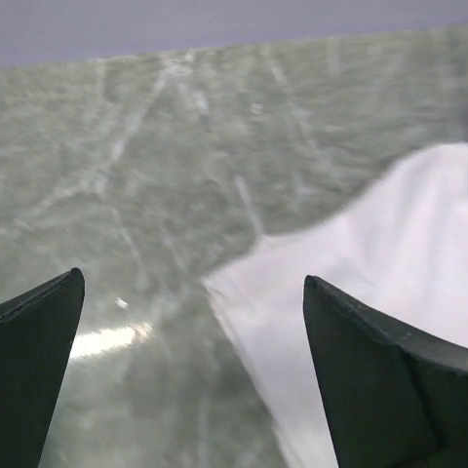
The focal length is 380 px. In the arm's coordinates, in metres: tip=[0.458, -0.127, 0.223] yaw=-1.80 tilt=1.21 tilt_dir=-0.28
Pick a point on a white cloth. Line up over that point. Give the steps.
White cloth: pixel (415, 249)
Spot straight below the gripper: (173, 329)
Error right in the picture ≈ 0.238 m
Error up in the picture ≈ 0.082 m
Picture right, in the arm's axes = (cos(yaw), sin(yaw)) = (cos(-1.80), sin(-1.80)) = (-0.227, -0.974)
Picture up, in the arm's axes = (-sin(yaw), cos(yaw)) = (0.974, -0.227)
Move = error right * picture right + error up * picture up = 0.238 * (-0.227, -0.974) + 0.082 * (0.974, -0.227) = (0.026, -0.250) m
New position = tip + move = (0.458, -0.127) + (0.026, -0.250) = (0.484, -0.377) m
Distance to move = sqrt(0.026^2 + (-0.250)^2) = 0.251 m
Already lined up (within 0.02 m)? 0.251 >= 0.02, so no
